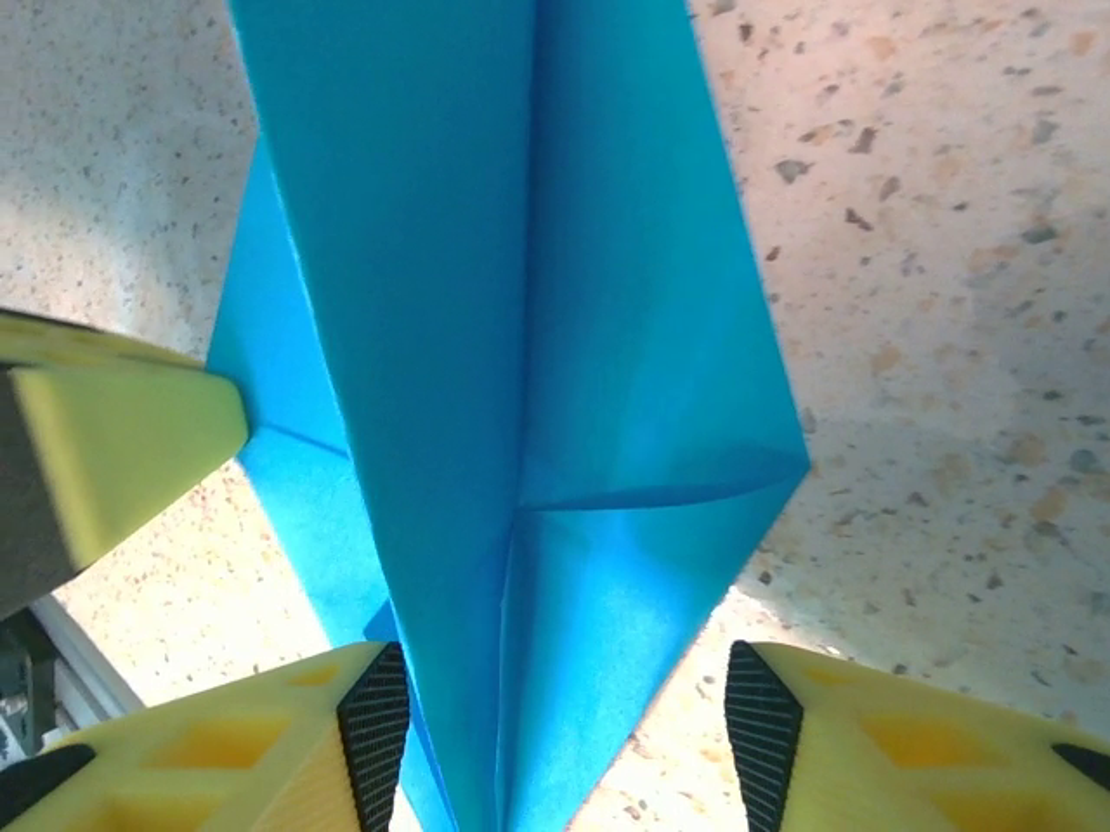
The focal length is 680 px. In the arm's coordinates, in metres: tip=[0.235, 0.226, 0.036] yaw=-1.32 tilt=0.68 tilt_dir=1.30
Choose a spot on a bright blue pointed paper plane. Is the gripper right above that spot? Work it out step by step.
Bright blue pointed paper plane: pixel (495, 338)
Where the gripper would land: (663, 605)
Gap right in the image ≈ -0.027 m
Gap up in the image ≈ 0.046 m
Image right, in the arm's axes = (cos(yaw), sin(yaw)) = (cos(-1.32), sin(-1.32)) = (0.248, -0.969)
Image up, in the arm's axes = (-sin(yaw), cos(yaw)) = (0.969, 0.248)
Move = gap right × image right + gap up × image up = -0.027 × (0.248, -0.969) + 0.046 × (0.969, 0.248) = (0.038, 0.038) m
New position = tip + move = (0.235, 0.226) + (0.038, 0.038) = (0.273, 0.264) m
Distance to move = √(0.038² + 0.038²) = 0.054 m
Lined up (within 0.02 m)? 0.054 ≥ 0.02, so no
